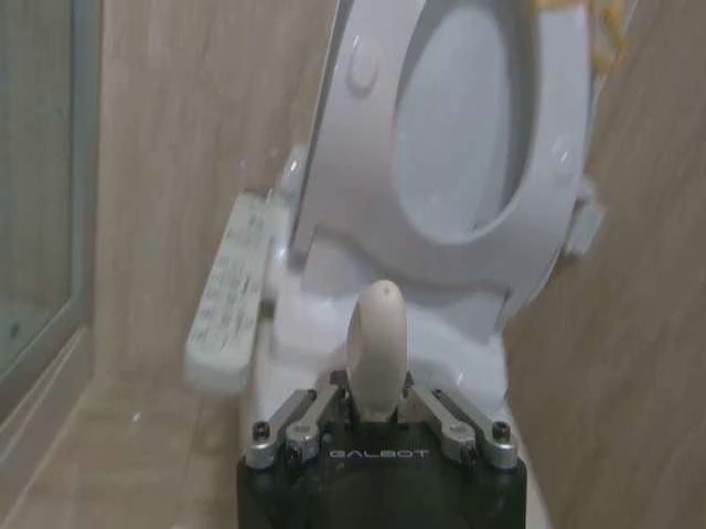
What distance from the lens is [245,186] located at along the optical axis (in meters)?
0.779

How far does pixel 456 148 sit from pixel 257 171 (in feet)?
1.421

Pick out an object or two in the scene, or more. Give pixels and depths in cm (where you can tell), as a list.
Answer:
- toilet brush [375, 348]
- toilet lid [552, 165]: 47.1 cm
- tiled wall [189, 133]: 71.3 cm
- white control panel [230, 292]: 42.6 cm

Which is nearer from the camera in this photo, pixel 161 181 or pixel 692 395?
pixel 692 395

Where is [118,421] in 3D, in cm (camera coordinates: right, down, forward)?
(-55.3, 26.4, 83.7)

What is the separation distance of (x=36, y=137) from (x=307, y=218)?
0.545m

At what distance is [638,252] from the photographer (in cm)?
69.4

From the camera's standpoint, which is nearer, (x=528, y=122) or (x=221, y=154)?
(x=528, y=122)

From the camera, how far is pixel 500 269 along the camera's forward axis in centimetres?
52.8

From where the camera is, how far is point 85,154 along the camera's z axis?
26.69 inches

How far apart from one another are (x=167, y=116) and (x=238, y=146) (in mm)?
138

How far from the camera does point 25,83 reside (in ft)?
1.960

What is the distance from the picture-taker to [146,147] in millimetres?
710

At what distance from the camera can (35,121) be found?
0.627 metres

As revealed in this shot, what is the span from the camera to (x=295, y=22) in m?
0.689

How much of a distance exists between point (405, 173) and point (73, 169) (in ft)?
2.092

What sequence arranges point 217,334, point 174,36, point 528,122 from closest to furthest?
point 217,334
point 528,122
point 174,36

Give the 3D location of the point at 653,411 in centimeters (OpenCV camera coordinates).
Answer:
(52.9, 18.4, 62.0)
